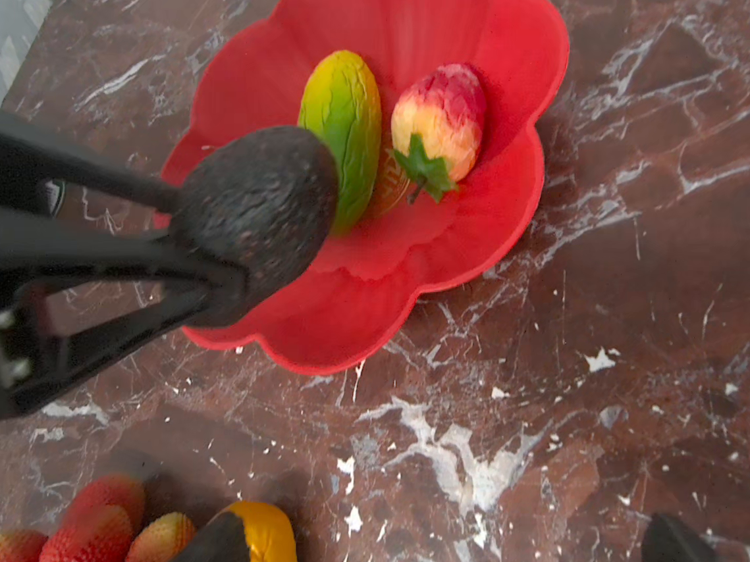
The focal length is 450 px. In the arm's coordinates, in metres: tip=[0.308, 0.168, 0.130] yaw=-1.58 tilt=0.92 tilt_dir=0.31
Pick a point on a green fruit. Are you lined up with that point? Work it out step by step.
Green fruit: pixel (340, 113)
Where the gripper would land if lowered vertically: (538, 501)
Offset right in the picture ≈ -0.086 m
Offset up in the picture ≈ 0.189 m
Picture right, in the arm's axes = (cos(yaw), sin(yaw)) = (cos(-1.58), sin(-1.58)) = (-0.009, -1.000)
Picture up, in the arm's axes = (-sin(yaw), cos(yaw)) = (1.000, -0.009)
Move = offset right * picture right + offset up * picture up = -0.086 * (-0.009, -1.000) + 0.189 * (1.000, -0.009) = (0.190, 0.084) m
New position = tip + move = (0.308, 0.168) + (0.190, 0.084) = (0.498, 0.252) m
Distance to move = sqrt(0.190^2 + 0.084^2) = 0.208 m
Lined up (within 0.02 m)? 0.208 >= 0.02, so no
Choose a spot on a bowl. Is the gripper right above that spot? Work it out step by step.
Bowl: pixel (419, 8)
Where the gripper would land if lowered vertically: (538, 501)
Offset right in the picture ≈ -0.041 m
Offset up in the picture ≈ 0.259 m
Picture right, in the arm's axes = (cos(yaw), sin(yaw)) = (cos(-1.58), sin(-1.58)) = (-0.009, -1.000)
Picture up, in the arm's axes = (-sin(yaw), cos(yaw)) = (1.000, -0.009)
Move = offset right * picture right + offset up * picture up = -0.041 * (-0.009, -1.000) + 0.259 * (1.000, -0.009) = (0.259, 0.039) m
New position = tip + move = (0.308, 0.168) + (0.259, 0.039) = (0.567, 0.207) m
Distance to move = sqrt(0.259^2 + 0.039^2) = 0.262 m
Lined up (within 0.02 m)? 0.262 >= 0.02, so no
